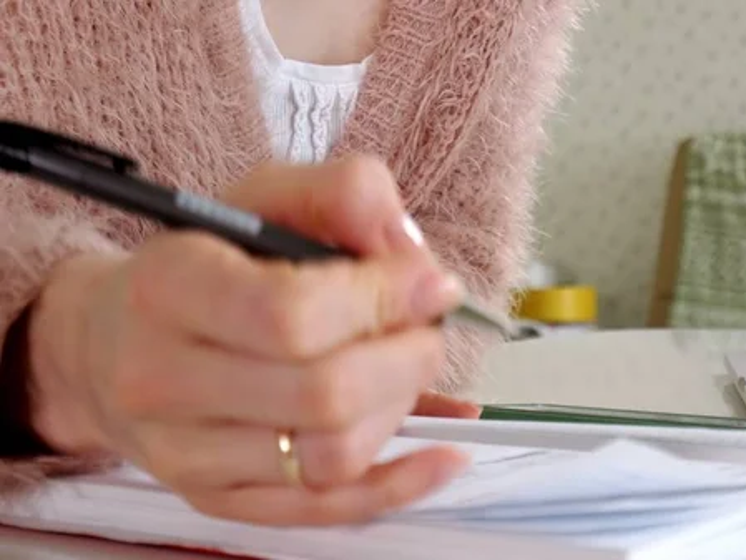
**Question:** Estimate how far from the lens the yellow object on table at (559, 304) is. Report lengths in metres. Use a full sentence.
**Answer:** The depth of the yellow object on table at (559, 304) is 1.735 metres.

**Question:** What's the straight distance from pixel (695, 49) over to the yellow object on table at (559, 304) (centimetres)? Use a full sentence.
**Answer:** Measured point to point, pixel (695, 49) and the yellow object on table at (559, 304) are 32.7 centimetres apart.

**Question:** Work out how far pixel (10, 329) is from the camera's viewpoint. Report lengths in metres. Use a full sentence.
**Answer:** Pixel (10, 329) has a depth from the camera of 0.419 metres.

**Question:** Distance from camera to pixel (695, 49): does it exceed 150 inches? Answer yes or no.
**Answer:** no

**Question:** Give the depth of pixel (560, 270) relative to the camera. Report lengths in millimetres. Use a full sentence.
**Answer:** Seen from the camera, pixel (560, 270) lies at a depth of 1940 millimetres.

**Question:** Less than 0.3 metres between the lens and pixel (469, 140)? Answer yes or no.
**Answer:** no

